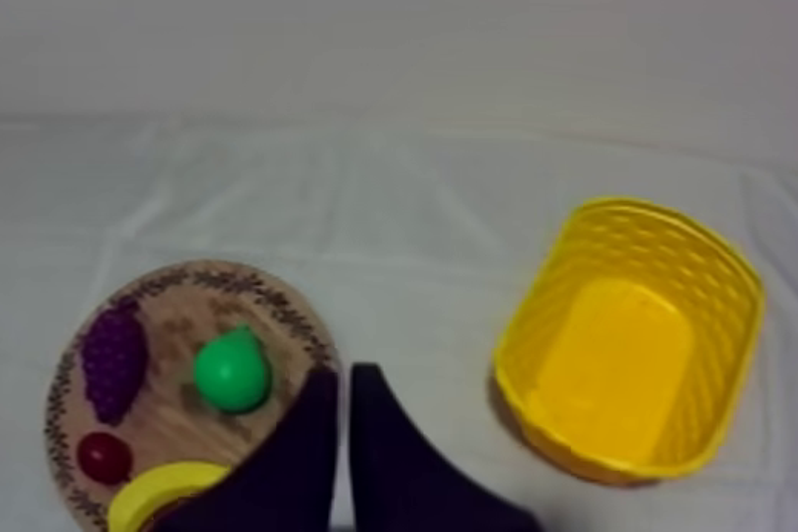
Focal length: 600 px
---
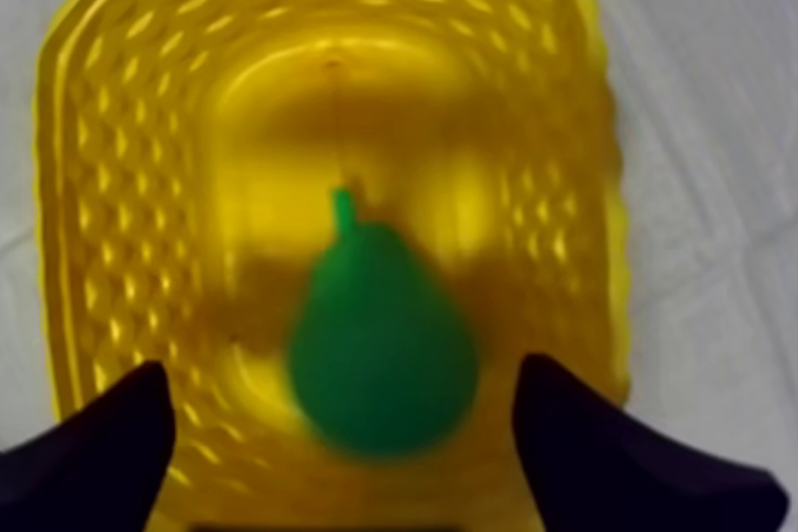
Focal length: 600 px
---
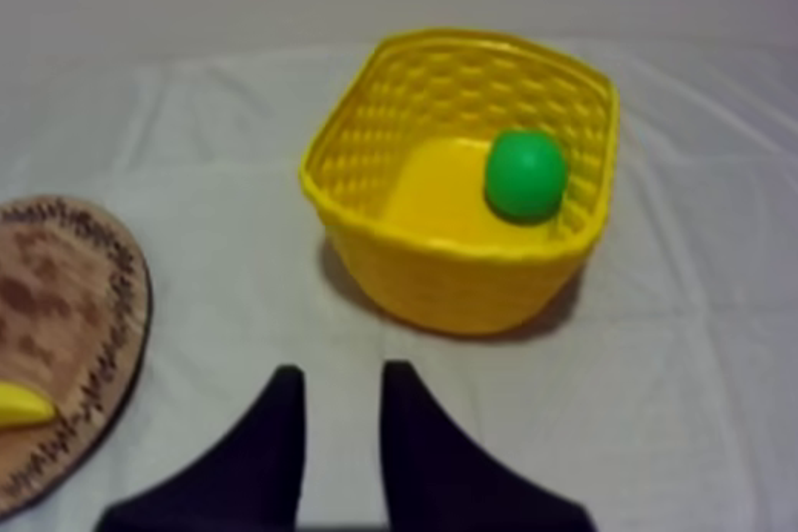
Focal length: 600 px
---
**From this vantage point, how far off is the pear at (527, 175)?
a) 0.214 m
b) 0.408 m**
b

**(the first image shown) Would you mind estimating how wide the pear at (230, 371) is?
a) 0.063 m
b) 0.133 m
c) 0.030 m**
a

